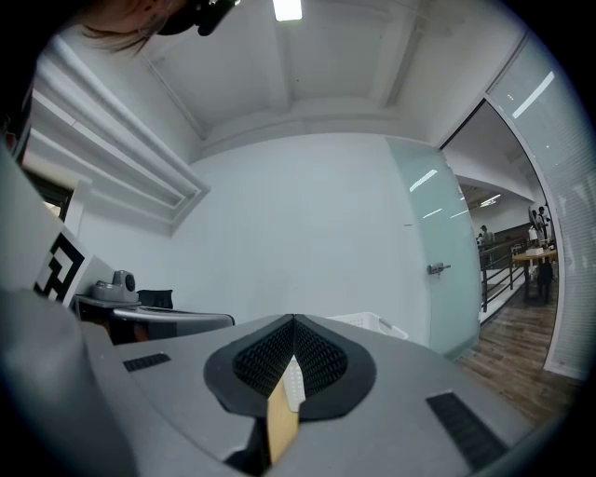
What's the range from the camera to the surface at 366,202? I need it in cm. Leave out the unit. 108.3
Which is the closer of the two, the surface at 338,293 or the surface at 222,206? surface at 338,293
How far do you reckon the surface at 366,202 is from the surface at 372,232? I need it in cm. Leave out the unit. 25.8
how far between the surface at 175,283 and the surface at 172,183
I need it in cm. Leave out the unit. 93.7
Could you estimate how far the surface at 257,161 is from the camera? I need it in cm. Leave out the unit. 119.6
